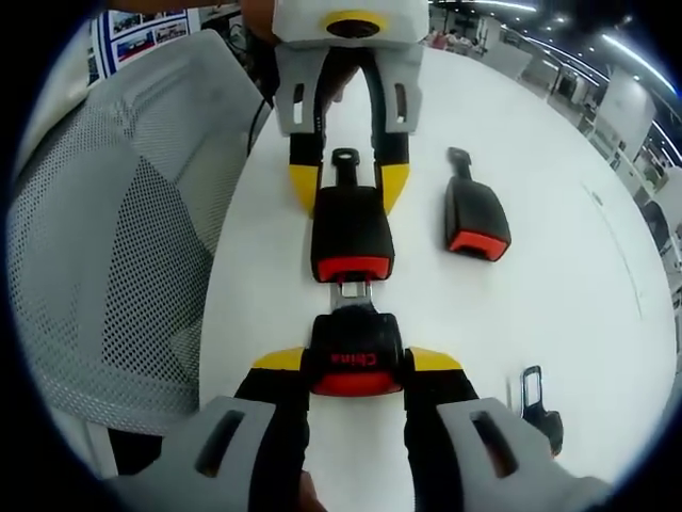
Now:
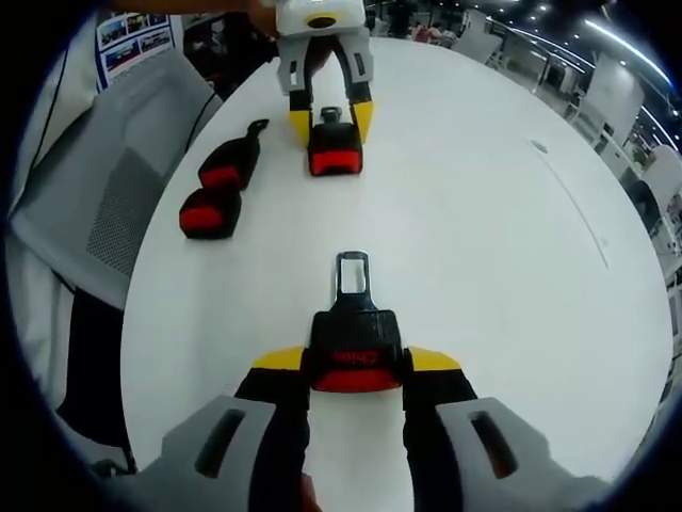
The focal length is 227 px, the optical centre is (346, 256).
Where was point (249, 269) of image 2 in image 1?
hidden
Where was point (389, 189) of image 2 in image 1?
[527, 274]
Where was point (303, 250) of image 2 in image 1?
[478, 361]
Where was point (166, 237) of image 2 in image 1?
[259, 335]
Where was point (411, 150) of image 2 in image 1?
[526, 217]
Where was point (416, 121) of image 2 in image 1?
[515, 173]
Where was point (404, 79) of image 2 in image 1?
[479, 108]
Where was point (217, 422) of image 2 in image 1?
on the gripper
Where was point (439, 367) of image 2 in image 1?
on the gripper
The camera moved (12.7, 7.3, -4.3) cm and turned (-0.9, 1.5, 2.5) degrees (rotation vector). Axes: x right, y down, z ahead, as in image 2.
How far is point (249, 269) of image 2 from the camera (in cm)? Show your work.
In image 1: hidden, so can't triangulate
Depth ≈ 16.4 cm
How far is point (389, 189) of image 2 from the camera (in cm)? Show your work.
In image 1: (527, 274)
Lens distortion: too large to triangulate
Depth ≈ 21.2 cm
